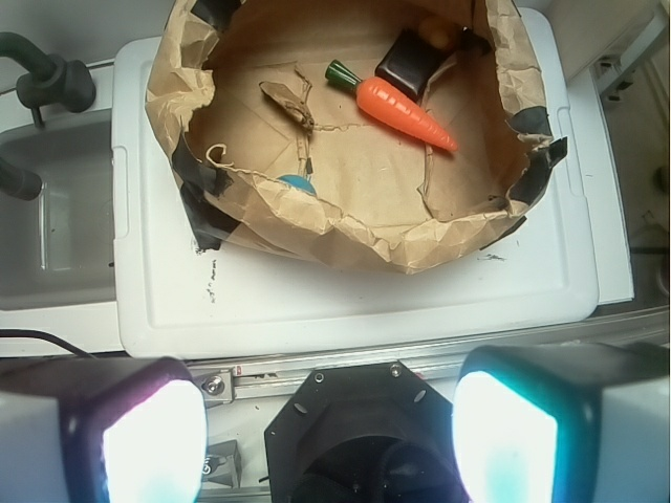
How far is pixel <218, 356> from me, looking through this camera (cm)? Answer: approximately 28.6 centimetres
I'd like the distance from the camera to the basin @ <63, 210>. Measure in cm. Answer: approximately 30.1 centimetres
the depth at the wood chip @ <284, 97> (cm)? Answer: approximately 27.6 centimetres
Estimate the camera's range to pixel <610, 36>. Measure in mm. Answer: approximately 228 millimetres
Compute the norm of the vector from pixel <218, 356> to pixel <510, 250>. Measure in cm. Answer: approximately 25.9 centimetres
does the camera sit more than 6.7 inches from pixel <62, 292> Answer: yes
